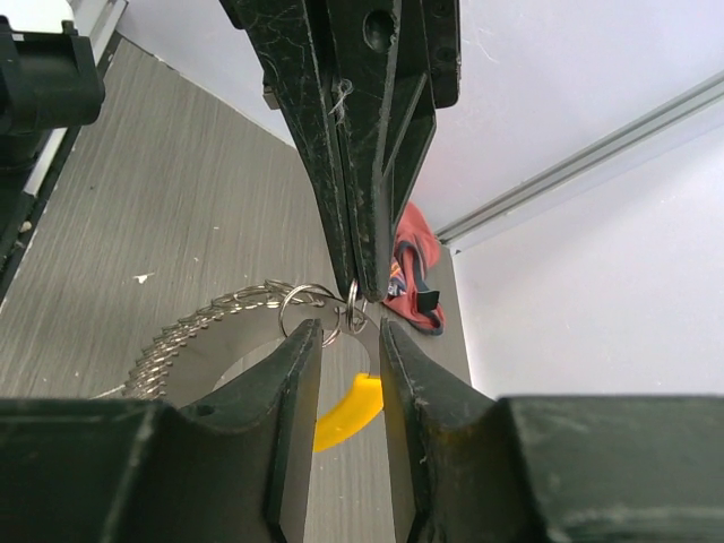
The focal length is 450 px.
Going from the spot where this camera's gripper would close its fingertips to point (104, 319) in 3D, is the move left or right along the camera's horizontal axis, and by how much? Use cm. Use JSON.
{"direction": "left", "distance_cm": 23.1}

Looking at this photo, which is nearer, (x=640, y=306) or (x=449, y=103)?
(x=449, y=103)

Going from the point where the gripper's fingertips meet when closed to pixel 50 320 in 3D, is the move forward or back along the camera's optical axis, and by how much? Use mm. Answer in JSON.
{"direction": "forward", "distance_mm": 228}

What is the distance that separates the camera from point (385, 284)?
149mm

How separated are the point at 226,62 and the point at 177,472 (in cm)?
72.6

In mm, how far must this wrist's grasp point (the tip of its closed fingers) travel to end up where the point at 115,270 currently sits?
370

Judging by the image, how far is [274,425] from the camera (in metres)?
0.068

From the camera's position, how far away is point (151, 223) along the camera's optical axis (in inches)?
19.02

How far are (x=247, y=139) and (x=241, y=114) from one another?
0.149ft

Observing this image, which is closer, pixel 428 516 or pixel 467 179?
pixel 428 516

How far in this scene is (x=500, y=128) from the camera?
0.772m

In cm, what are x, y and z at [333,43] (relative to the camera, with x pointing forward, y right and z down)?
(12.4, -0.6, -6.5)

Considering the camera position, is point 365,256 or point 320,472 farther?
point 320,472

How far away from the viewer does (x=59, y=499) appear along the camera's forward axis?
0.099 feet

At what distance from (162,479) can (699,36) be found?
2.872 feet

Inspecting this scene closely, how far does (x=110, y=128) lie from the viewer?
19.49 inches

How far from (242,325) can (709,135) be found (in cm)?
83.5

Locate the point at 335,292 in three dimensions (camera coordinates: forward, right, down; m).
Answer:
(0.651, -0.030, 0.023)

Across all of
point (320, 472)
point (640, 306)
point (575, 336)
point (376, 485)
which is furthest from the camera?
point (575, 336)

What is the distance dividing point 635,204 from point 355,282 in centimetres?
76.6

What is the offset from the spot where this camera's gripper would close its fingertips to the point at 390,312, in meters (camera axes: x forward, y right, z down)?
(0.577, 0.059, 0.041)

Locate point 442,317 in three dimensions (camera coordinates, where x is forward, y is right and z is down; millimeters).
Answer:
(781, 153, 72)

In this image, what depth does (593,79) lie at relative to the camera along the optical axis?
69.7 centimetres

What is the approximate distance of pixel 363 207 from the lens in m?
0.134

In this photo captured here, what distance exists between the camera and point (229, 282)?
0.526 metres

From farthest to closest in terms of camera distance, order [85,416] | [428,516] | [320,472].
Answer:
1. [320,472]
2. [428,516]
3. [85,416]

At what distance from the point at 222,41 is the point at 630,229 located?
70.4 centimetres
